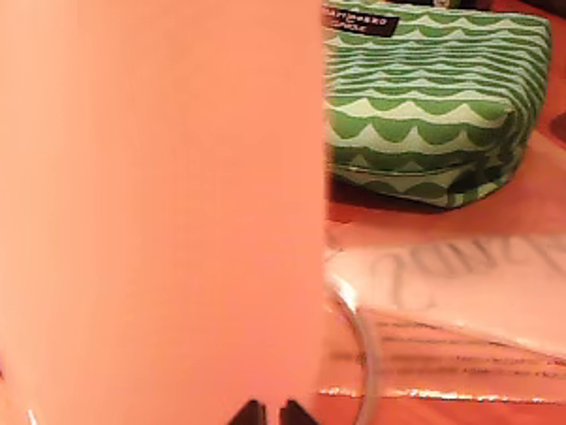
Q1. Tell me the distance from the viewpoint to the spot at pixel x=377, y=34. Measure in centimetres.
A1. That's 48.2 centimetres.

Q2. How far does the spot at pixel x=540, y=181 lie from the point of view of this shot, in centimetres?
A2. Around 42.2 centimetres.

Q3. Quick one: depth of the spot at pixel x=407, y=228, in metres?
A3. Around 0.396 metres.

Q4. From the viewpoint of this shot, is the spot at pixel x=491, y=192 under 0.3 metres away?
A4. no

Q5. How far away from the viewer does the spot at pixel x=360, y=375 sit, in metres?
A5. The depth is 0.336 metres.

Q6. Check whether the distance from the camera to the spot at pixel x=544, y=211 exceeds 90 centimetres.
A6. no

